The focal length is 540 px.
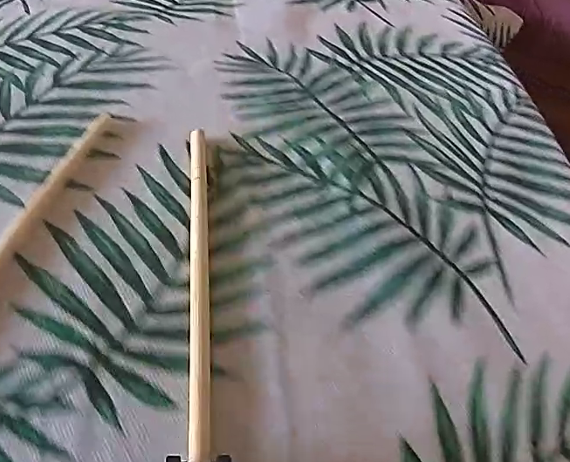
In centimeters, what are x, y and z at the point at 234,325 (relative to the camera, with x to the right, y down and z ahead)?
(-1.4, 2.7, 15.0)

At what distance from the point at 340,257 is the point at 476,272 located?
0.161ft

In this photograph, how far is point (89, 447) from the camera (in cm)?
12.0

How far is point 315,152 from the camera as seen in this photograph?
206mm

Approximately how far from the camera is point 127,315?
147 mm

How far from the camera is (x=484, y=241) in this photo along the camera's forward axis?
189 millimetres

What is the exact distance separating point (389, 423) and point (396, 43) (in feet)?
0.71

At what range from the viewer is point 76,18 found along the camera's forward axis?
0.26 metres

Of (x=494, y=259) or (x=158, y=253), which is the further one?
(x=494, y=259)

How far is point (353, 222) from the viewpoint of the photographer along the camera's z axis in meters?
0.18

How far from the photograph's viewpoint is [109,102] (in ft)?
0.70

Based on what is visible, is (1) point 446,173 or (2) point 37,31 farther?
(2) point 37,31

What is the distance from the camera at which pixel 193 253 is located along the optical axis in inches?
6.34

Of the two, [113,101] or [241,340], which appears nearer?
[241,340]

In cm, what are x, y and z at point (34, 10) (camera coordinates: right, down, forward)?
(-13.7, -13.6, 27.1)

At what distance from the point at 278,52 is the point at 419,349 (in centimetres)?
16.3

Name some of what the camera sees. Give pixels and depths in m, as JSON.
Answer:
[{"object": "leaf-print bench cloth", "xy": [374, 295], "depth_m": 0.164}]

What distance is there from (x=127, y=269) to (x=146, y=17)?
16.9 centimetres
